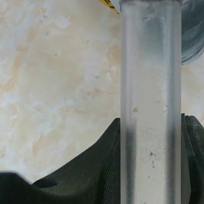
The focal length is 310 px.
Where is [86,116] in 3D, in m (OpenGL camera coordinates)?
(-0.014, -0.014, -0.318)

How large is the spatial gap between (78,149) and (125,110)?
19.7 cm

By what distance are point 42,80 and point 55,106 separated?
30 millimetres

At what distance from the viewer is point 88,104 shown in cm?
32.0

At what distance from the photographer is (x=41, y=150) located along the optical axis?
318 millimetres

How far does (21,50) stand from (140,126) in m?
0.248

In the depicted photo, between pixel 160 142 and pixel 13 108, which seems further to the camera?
pixel 13 108

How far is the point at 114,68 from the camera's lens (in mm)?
324

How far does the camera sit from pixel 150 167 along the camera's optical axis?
11.9 cm

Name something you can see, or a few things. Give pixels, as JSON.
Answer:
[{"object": "clear plastic scoop", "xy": [150, 90]}]

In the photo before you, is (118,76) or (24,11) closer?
(118,76)

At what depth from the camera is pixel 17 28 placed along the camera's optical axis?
346 mm

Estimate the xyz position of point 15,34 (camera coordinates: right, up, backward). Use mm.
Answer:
(-89, 71, -345)

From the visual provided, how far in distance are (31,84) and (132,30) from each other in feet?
0.740

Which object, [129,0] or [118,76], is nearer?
[129,0]

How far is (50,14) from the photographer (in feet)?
1.130

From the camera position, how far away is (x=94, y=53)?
0.330 metres

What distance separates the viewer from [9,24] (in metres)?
0.348
